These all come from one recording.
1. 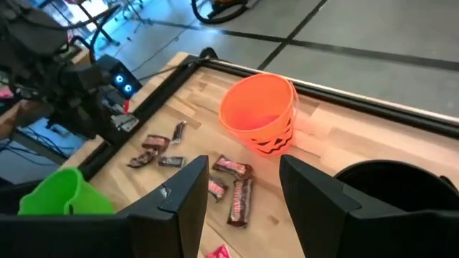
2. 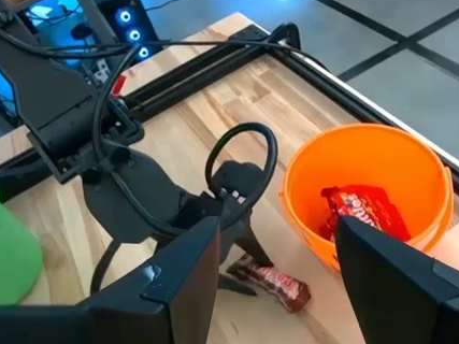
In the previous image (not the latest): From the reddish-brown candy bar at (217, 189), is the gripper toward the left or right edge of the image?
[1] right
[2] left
1
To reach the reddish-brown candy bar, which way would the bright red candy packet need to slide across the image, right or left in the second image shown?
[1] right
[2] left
2
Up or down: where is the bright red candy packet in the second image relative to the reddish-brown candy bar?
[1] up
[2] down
1
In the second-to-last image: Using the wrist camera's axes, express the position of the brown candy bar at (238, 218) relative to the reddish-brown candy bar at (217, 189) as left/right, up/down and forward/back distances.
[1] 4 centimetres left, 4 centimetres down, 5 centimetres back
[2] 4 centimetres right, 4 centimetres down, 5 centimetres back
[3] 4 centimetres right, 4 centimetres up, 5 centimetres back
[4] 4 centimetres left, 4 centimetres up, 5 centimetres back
2
